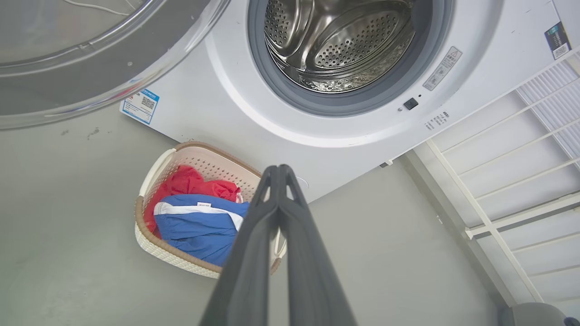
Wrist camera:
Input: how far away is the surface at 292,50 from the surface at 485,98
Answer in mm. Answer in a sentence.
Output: In the real scene, the surface at 485,98 and the surface at 292,50 are separated by 573 mm, point to point.
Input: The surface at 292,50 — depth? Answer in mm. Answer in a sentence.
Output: The surface at 292,50 sits 775 mm from the camera.
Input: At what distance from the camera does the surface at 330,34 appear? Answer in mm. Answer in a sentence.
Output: From the lens, the surface at 330,34 is about 733 mm away.
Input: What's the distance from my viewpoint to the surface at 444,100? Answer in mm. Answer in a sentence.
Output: The camera is separated from the surface at 444,100 by 433 mm.
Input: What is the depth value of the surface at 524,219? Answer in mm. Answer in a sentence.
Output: The surface at 524,219 lies at roughly 1328 mm from the camera.
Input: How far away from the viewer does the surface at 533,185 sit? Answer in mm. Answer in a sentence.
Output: The camera depth at the surface at 533,185 is 1292 mm.
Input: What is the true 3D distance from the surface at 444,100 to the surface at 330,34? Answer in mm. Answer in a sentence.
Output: A straight line from the surface at 444,100 to the surface at 330,34 would be 455 mm long.
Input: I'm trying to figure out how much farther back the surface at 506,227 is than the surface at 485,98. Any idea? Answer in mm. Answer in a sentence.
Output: Behind the surface at 485,98, at a greater camera distance, sits the surface at 506,227, by 994 mm.
